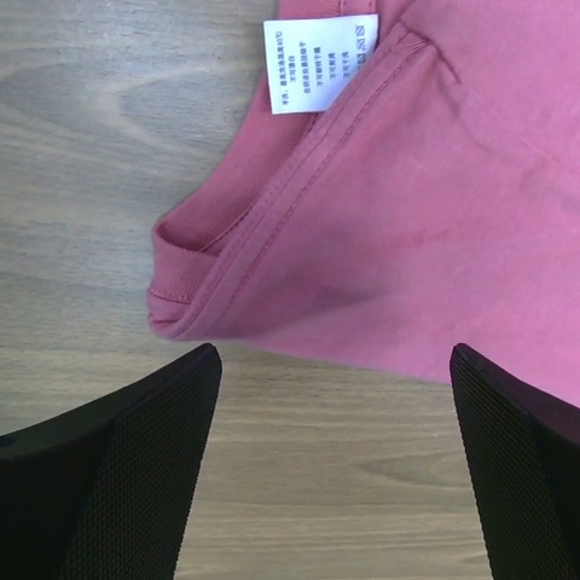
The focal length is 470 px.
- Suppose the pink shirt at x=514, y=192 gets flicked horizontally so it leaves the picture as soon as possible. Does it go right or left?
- right
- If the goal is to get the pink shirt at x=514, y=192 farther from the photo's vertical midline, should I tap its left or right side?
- left
